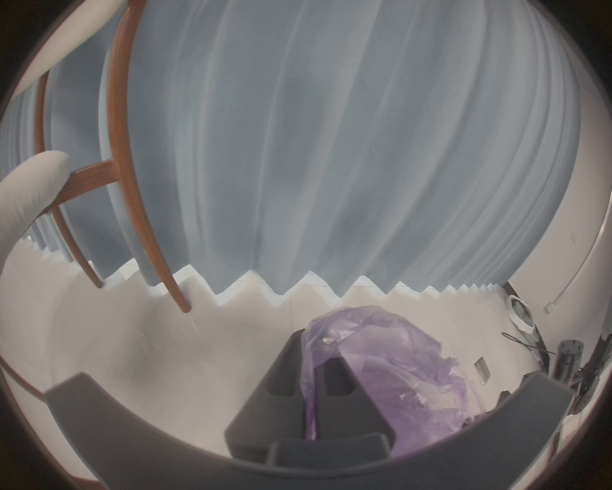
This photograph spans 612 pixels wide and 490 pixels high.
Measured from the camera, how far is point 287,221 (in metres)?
0.32

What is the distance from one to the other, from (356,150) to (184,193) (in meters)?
0.36

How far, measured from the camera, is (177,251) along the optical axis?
0.38m

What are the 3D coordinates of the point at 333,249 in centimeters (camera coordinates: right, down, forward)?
(7.6, 1.1, 45.7)

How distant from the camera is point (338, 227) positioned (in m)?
0.42

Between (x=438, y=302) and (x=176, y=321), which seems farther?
(x=438, y=302)

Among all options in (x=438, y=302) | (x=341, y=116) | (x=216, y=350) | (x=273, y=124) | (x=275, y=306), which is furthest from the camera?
(x=438, y=302)

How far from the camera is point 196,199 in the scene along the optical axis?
24.8 centimetres

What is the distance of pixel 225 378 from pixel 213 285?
0.728 feet

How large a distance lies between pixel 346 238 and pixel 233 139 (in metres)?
0.33

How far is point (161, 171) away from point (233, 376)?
0.45 m

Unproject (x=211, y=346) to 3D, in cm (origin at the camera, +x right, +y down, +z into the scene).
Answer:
(-22.9, 24.4, 32.7)

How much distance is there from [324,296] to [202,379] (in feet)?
1.36

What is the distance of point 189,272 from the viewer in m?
0.45

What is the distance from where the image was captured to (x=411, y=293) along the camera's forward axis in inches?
25.18

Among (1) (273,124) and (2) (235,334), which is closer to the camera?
(1) (273,124)

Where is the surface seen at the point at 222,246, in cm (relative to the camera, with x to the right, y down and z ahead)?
(-18.0, 0.2, 33.3)

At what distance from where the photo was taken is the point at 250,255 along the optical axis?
0.45m

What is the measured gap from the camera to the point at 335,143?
0.22 m

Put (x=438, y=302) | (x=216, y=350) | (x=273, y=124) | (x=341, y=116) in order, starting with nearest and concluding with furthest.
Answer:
(x=341, y=116) < (x=273, y=124) < (x=216, y=350) < (x=438, y=302)

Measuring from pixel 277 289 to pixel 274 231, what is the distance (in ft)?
0.56

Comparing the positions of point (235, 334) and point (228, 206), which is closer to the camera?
point (228, 206)

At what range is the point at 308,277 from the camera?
0.56 m
